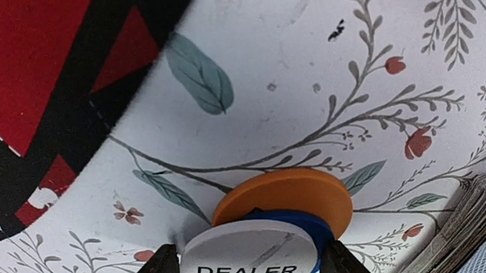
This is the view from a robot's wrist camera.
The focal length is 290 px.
Q1. For a loop over y counting up from 0 in top-left-origin pixel coordinates, which is reached first, the blue disc at (316, 239) or the orange disc at (283, 192)? Return JSON.
A1. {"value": "the orange disc"}

Q2. If the image is revealed gradually from the bottom up, which of the orange disc at (283, 192) or the blue disc at (316, 239) appears last? Return JSON.
A2. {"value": "the orange disc"}

Q3. Hooking the blue disc at (316, 239) and towing it rightward across the picture would take it which way, toward the centre or away from the centre? Return JSON.
A3. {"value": "away from the centre"}

